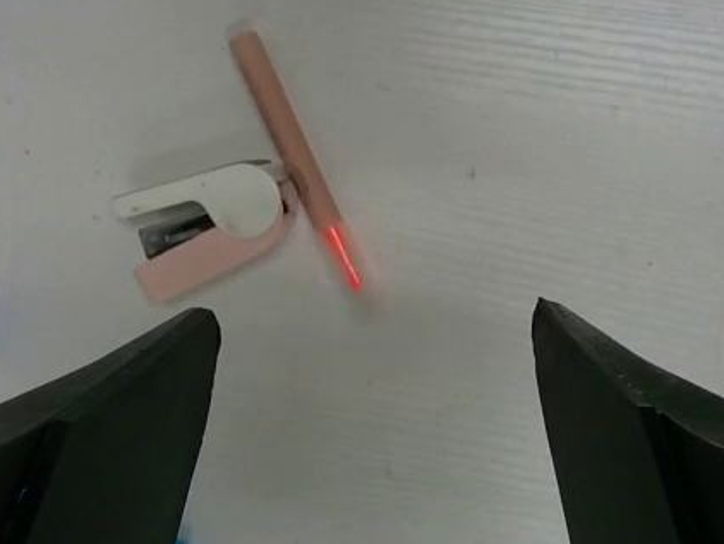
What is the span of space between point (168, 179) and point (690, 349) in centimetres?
20.6

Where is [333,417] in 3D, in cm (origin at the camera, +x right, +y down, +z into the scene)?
(-1.1, 5.6, 26.9)

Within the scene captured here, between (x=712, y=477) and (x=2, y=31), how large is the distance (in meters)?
0.285

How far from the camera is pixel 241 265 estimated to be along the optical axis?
0.865 feet

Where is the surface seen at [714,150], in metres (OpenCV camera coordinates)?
(0.125, -0.043, 0.231)

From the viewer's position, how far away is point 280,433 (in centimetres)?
27.3

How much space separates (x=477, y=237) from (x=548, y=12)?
8.4 cm

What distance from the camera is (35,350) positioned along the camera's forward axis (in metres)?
0.283

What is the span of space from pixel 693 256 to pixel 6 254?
0.265 m

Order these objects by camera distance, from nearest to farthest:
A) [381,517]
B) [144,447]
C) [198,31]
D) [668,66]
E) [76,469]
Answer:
[76,469] → [144,447] → [668,66] → [198,31] → [381,517]

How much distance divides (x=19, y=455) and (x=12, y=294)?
228 mm

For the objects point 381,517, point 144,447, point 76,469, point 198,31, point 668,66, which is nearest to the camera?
point 76,469

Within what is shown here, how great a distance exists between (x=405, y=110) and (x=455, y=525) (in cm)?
16.1

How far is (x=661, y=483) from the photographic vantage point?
7.7 centimetres

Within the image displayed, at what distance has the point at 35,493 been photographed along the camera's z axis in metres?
0.080

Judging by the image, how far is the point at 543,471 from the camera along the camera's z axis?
0.260 meters

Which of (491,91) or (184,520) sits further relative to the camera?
(184,520)

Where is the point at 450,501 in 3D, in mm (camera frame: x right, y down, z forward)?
(35, 89, 268)

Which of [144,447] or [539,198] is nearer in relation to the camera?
[144,447]

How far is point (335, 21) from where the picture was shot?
24.3 cm

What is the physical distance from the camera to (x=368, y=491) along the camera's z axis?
0.892 ft

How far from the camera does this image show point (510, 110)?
239 mm

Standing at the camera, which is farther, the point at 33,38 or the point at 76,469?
the point at 33,38
